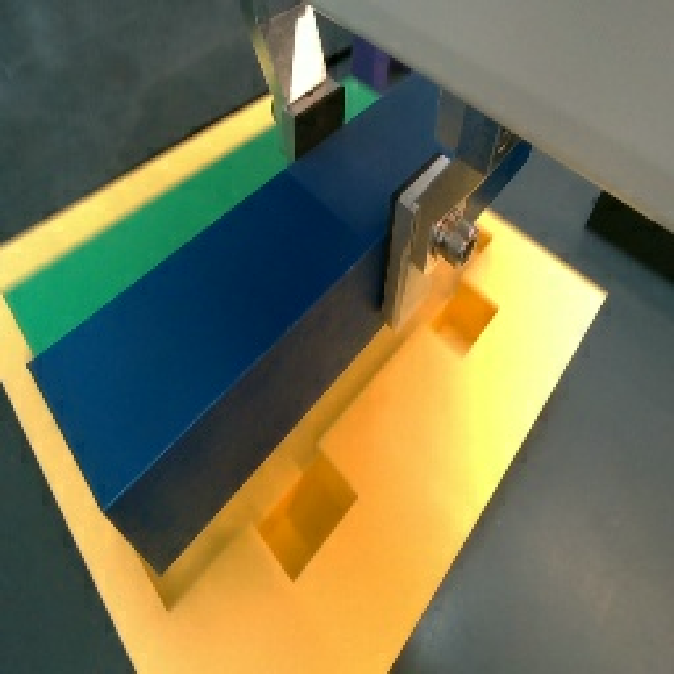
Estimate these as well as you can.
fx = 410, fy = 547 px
I need to know which of pixel (80,327) and pixel (59,25) is farther from the camera.
Answer: pixel (59,25)
Of pixel (604,404) and pixel (275,364), which one is farther from the camera?
Answer: pixel (604,404)
Relative to pixel (235,322), how far back does pixel (140,201) sit?
Answer: 12.8 cm
Is pixel (217,467) more distant from the camera than 4 cm?
Answer: yep
Give me the direct distance from pixel (235,322) to pixel (604,404).
Answer: 23.5 cm
